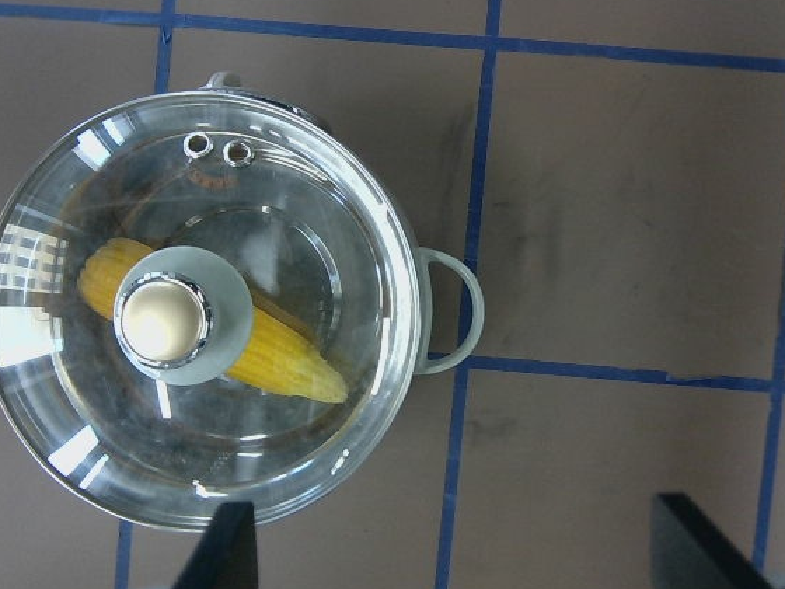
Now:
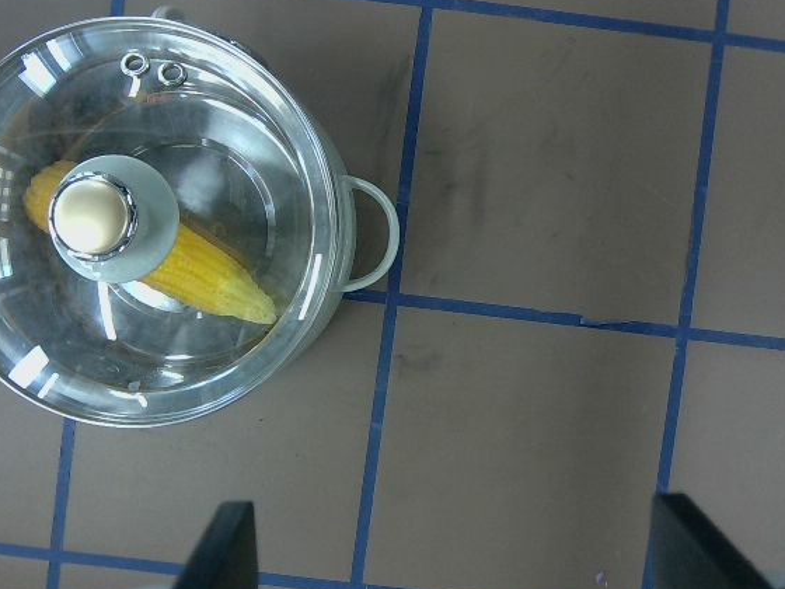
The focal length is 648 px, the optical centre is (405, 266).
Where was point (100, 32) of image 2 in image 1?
[156, 109]
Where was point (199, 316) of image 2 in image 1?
[264, 393]
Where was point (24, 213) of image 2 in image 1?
[79, 293]
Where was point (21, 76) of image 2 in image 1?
[76, 151]
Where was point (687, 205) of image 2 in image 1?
[778, 250]
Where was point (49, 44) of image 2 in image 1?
[105, 123]
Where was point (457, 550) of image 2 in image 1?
out of view
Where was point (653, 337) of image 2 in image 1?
[746, 393]
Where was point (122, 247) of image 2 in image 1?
[196, 351]
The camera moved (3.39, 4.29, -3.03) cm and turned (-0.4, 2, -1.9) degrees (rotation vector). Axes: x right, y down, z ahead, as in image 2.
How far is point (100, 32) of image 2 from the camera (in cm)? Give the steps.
Match in image 1: (156, 109)
Lens distortion: small
With the camera's turn undone = (156, 109) rotated by (0.4, -2, 1.9) degrees = (135, 93)
Shift in y = 93 − 32 = 61 px
Pixels from centre = 93 − 266 = -173 px
Depth = (focal length × move down − pixels from centre × move ahead) ÷ shift = (648 × 4.29 − (-173) × (-3.03)) ÷ 61 = (2779.92 − 524.19) ÷ 61 = 2255.73 ÷ 61 = 37.0 cm
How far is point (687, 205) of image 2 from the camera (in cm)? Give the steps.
Match in image 1: (778, 250)
Lens distortion: small
With the camera's turn undone = (778, 250) rotated by (0.4, -2, 1.9) degrees = (749, 258)
Shift in x = 749 − 687 = 62 px
Pixels from centre = 749 − 405 = 344 px
Depth = (focal length × move right − pixels from centre × move ahead) ÷ shift = (648 × 3.39 − 344 × (-3.03)) ÷ 62 = (2196.72 − (-1042.32)) ÷ 62 = 3239.04 ÷ 62 = 52.2 cm
